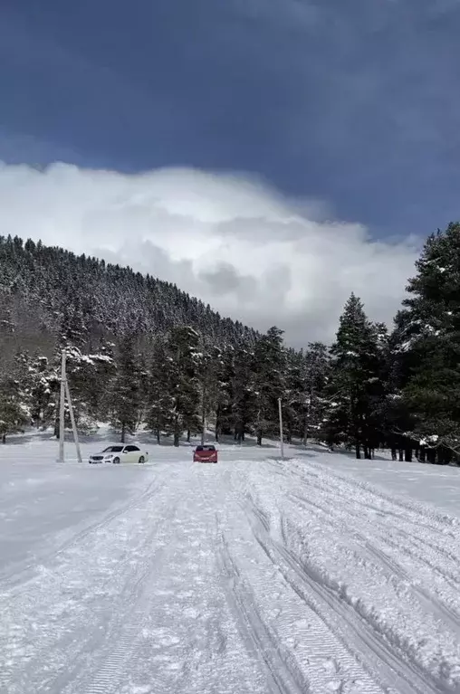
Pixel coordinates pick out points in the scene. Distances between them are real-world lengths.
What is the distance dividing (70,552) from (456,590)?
5.76 meters

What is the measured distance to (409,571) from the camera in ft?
23.1

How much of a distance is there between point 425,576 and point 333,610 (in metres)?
1.91

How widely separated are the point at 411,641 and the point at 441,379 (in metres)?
24.2

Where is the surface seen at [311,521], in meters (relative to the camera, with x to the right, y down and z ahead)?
(1.78, 3.80, 10.99)

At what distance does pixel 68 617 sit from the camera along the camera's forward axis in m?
5.31

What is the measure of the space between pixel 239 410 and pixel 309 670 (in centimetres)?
6487

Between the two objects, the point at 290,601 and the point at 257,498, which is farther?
the point at 257,498

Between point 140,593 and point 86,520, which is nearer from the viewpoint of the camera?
point 140,593

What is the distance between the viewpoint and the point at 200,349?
226ft

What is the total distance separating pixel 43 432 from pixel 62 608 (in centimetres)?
6697

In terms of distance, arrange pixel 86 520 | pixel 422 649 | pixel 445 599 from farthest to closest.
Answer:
pixel 86 520 > pixel 445 599 > pixel 422 649

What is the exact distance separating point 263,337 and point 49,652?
6382 centimetres

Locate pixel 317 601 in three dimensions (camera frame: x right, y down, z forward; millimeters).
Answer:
(1009, 2938, 5840)

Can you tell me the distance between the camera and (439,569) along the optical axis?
23.3 feet

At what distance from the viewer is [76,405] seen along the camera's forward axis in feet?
192

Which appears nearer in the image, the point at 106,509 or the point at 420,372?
the point at 106,509

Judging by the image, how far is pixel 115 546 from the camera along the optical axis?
8.81 m

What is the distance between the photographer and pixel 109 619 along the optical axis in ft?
17.3

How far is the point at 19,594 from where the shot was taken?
6016 millimetres

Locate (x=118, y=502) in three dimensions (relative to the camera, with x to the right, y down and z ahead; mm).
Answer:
(-3159, 4400, 14289)

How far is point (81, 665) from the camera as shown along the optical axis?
418cm

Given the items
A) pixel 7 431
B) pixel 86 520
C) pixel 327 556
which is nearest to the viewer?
pixel 327 556
